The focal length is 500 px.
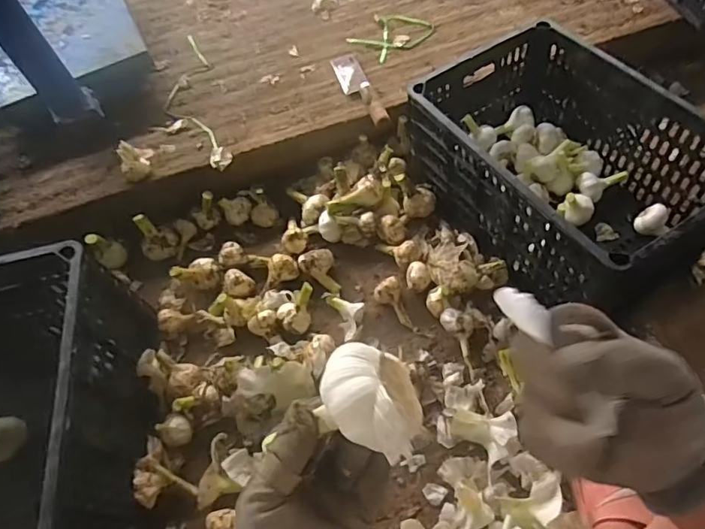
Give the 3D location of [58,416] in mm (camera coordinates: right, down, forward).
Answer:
(-324, 168, 583)

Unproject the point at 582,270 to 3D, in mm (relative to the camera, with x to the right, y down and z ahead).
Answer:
(302, 7, 640)

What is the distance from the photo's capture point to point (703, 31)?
3.140ft

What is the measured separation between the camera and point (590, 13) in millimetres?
1038

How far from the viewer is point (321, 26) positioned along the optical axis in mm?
1138

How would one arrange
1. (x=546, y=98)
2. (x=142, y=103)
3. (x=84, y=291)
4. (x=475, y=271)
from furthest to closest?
(x=142, y=103) → (x=546, y=98) → (x=475, y=271) → (x=84, y=291)

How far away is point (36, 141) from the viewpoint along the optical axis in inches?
41.65

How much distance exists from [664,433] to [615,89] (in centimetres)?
71.8

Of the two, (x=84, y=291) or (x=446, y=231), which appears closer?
(x=84, y=291)

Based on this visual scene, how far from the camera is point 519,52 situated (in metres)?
0.880

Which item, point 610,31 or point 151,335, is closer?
point 151,335

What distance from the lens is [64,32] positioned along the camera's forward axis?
1.086m

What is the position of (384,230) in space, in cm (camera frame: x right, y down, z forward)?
(5.7, -6.1, 89.9)

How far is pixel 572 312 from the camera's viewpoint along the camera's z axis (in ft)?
0.849

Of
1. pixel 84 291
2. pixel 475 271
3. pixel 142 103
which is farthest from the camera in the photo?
pixel 142 103

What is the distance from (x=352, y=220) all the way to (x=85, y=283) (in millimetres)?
427

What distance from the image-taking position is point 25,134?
1056 millimetres

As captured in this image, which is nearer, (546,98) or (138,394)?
(138,394)

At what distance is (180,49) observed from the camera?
1.162 metres

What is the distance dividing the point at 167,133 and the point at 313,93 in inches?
11.54

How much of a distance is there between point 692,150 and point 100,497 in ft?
3.077

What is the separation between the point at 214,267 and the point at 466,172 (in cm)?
46.1

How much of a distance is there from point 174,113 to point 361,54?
1.312 ft
